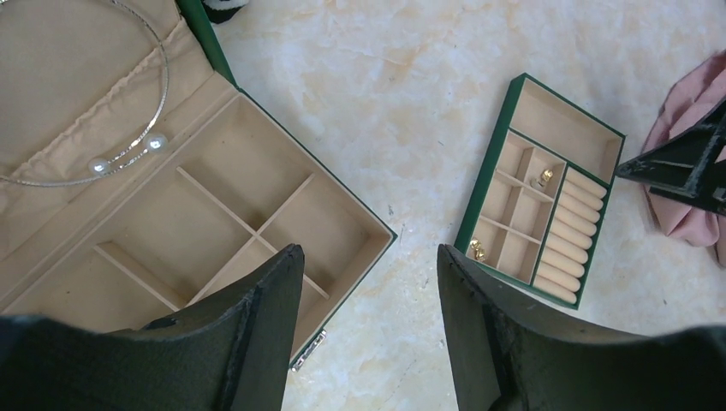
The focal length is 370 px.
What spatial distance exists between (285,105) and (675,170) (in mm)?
375

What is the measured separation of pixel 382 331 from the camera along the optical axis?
358 mm

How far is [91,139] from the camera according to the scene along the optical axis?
21.5cm

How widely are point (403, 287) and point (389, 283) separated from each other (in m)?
0.016

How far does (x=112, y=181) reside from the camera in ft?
0.810

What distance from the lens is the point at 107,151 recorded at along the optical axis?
230 millimetres

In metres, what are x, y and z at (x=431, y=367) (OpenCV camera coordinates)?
(0.063, 0.163, 0.370)

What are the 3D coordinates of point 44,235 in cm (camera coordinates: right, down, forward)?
(-20.8, 1.9, 23.4)

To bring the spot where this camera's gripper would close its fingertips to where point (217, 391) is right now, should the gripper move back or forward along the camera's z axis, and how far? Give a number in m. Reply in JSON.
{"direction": "back", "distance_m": 0.082}

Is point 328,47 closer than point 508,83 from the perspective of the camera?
Yes

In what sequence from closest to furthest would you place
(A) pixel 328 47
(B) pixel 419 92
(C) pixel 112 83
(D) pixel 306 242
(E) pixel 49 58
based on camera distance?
(E) pixel 49 58 → (C) pixel 112 83 → (D) pixel 306 242 → (A) pixel 328 47 → (B) pixel 419 92

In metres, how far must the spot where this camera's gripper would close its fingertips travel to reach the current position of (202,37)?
0.184

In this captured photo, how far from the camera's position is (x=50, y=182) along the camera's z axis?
0.211m

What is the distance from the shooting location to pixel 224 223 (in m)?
0.317

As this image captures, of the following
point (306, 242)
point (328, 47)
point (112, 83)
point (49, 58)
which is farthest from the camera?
point (328, 47)

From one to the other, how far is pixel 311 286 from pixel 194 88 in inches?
7.34

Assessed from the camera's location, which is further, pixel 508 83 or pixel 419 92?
pixel 508 83

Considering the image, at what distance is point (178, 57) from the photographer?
0.234 meters

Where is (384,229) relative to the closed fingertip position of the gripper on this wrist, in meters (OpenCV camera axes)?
(0.013, 0.000, 0.153)

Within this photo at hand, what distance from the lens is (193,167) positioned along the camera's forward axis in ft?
1.025

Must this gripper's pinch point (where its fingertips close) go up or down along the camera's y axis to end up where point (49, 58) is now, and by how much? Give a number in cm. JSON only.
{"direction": "up", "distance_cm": 8.9}

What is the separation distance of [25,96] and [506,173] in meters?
0.391

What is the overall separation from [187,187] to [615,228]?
48.1 centimetres

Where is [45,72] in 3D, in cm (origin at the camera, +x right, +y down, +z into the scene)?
(-15.6, -6.4, 17.6)

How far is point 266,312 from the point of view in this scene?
0.096 m

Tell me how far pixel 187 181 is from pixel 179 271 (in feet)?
0.247

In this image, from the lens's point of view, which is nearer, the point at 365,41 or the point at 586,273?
the point at 365,41
